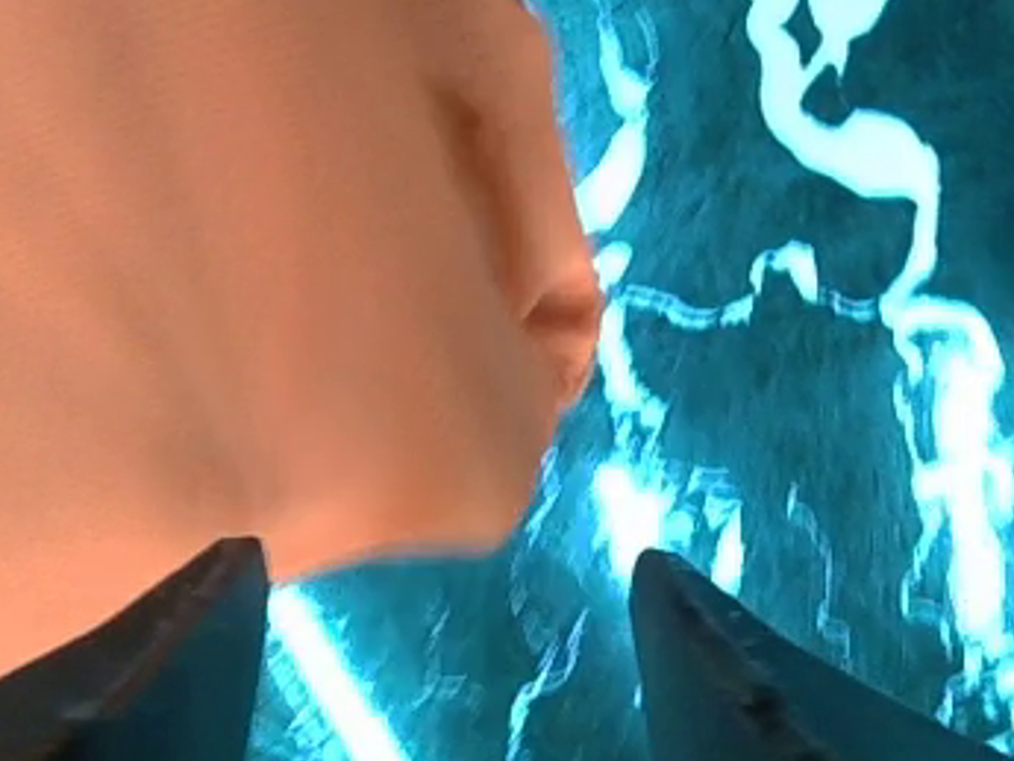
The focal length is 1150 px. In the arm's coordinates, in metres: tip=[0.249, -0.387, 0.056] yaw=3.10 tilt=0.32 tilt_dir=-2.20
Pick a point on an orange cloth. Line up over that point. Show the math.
Orange cloth: at (42, 183)
Going straight down, the gripper lands at: (410, 425)
Offset right in the image ≈ -0.049 m
Offset up in the image ≈ 0.039 m
Image right, in the arm's axes = (cos(yaw), sin(yaw)) = (cos(3.10), sin(3.10)) = (-0.999, 0.042)
Image up, in the arm's axes = (-sin(yaw), cos(yaw)) = (-0.042, -0.999)
Move = offset right × image right + offset up × image up = -0.049 × (-0.999, 0.042) + 0.039 × (-0.042, -0.999) = (0.047, -0.041) m
Goal = tip + move = (0.249, -0.387) + (0.047, -0.041) = (0.296, -0.428) m
Distance to move = √(0.047² + (-0.041)²) = 0.062 m
Lined up before moving (within 0.02 m)? 0.062 ≥ 0.02, so no
